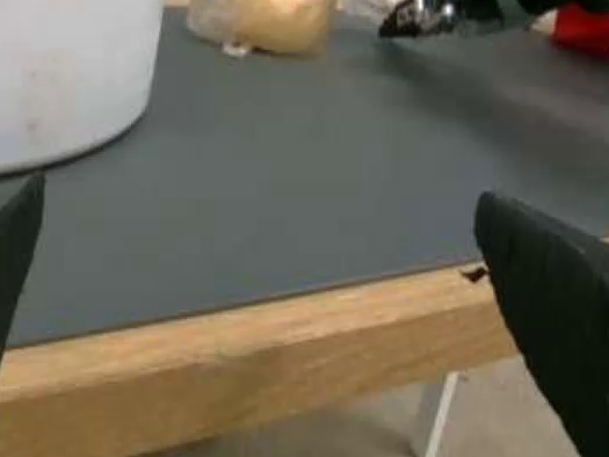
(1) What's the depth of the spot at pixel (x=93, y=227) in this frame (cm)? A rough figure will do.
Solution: 20cm.
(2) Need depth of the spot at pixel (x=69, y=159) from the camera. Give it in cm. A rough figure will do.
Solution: 23cm.
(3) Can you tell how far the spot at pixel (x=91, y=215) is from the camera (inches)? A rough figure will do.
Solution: 8in.
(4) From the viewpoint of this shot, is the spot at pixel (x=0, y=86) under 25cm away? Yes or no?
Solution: Yes.
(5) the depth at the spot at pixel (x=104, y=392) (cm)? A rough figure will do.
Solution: 15cm.
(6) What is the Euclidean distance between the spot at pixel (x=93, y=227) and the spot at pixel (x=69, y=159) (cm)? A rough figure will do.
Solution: 5cm.
